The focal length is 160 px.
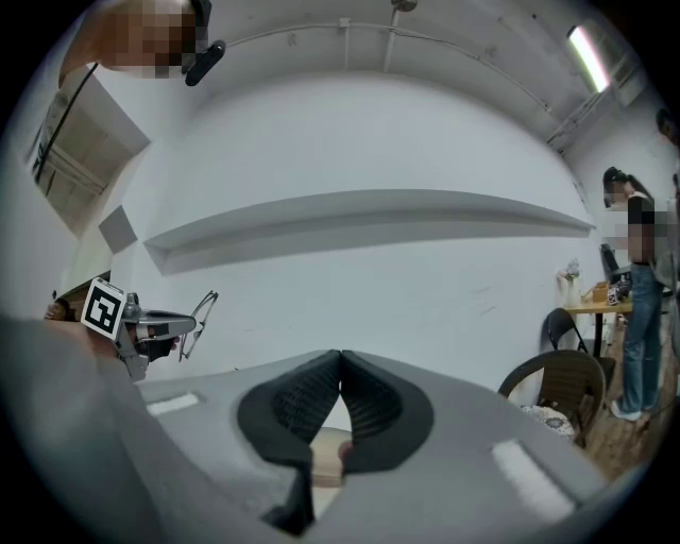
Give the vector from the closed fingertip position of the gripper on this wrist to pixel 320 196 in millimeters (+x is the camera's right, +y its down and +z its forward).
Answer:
(-67, -315, 426)

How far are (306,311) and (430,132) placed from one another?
1.109 m

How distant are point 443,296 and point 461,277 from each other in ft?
0.467

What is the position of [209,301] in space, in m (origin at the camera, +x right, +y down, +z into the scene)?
(-0.593, 0.139, 0.599)

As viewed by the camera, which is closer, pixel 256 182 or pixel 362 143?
pixel 256 182

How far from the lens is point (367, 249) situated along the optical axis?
660mm

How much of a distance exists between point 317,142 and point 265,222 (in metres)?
0.421

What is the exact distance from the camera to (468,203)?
2.101ft

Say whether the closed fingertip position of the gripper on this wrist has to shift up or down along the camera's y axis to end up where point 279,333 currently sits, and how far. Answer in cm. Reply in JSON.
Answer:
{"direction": "down", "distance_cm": 19.4}

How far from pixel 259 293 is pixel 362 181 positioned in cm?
59.4

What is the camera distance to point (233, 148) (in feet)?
1.974

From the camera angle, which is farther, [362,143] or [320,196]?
[362,143]

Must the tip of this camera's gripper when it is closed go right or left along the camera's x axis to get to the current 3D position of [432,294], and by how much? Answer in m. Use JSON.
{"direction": "right", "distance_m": 0.398}

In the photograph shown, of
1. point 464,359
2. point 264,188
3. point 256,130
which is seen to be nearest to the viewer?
point 264,188

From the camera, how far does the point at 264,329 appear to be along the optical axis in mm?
585

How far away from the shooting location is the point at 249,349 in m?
0.567

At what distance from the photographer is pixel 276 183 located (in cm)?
53.8

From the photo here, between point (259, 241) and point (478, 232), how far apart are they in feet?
3.619

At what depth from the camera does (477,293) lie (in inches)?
25.04

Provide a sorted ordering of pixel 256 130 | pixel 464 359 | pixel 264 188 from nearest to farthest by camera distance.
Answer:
pixel 264 188, pixel 464 359, pixel 256 130

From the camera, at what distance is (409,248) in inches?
26.26

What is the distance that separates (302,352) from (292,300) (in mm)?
207

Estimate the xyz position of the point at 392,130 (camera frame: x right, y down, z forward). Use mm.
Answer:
(255, -700, 631)

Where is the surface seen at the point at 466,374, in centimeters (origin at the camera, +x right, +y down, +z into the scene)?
(58.8, 48.9, 56.0)

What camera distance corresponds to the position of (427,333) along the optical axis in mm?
598

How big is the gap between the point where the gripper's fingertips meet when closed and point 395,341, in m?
0.580

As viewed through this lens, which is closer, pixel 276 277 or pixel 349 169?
pixel 349 169
